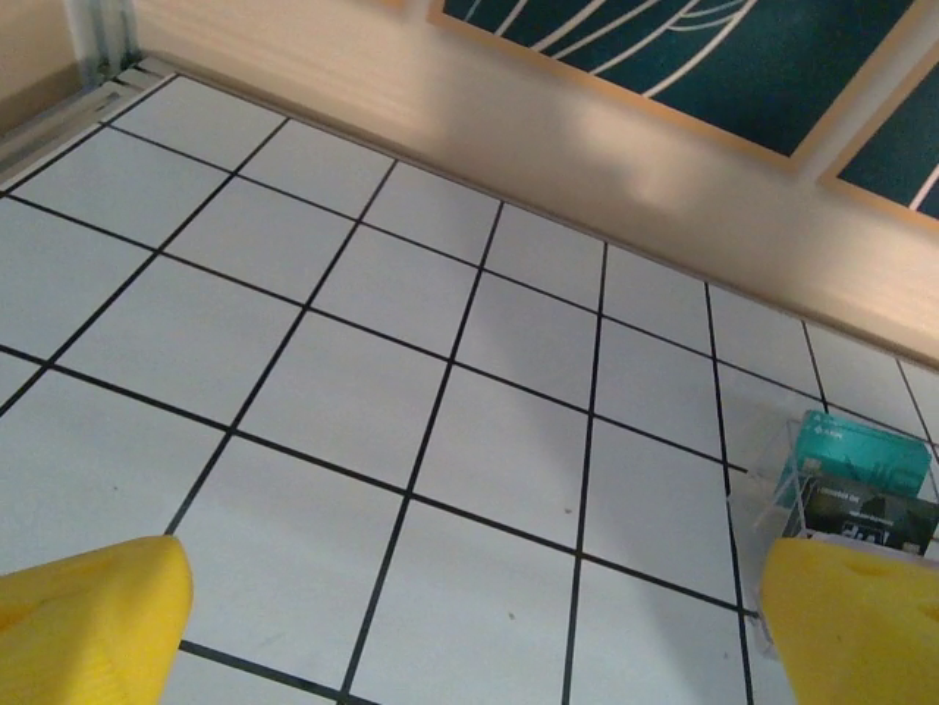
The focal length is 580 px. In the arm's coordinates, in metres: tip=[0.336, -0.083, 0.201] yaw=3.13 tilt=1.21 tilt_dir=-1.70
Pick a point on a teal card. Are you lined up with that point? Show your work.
Teal card: at (866, 448)
Spot straight below the gripper: below the image
Offset right in the image ≈ 0.284 m
Offset up in the image ≈ 0.151 m
Image right, in the arm's axes = (cos(yaw), sin(yaw)) = (cos(3.13), sin(3.13)) = (-1.000, 0.012)
Image up, in the arm's axes = (-sin(yaw), cos(yaw)) = (-0.012, -1.000)
Move = offset right · image right + offset up · image up = 0.284 · (-1.000, 0.012) + 0.151 · (-0.012, -1.000) = (-0.286, -0.148) m
Goal = tip + move = (0.336, -0.083) + (-0.286, -0.148) = (0.050, -0.231) m
Length of the move = √((-0.286)² + (-0.148)²) = 0.322 m
Lined up (within 0.02 m)? 0.322 ≥ 0.02, so no
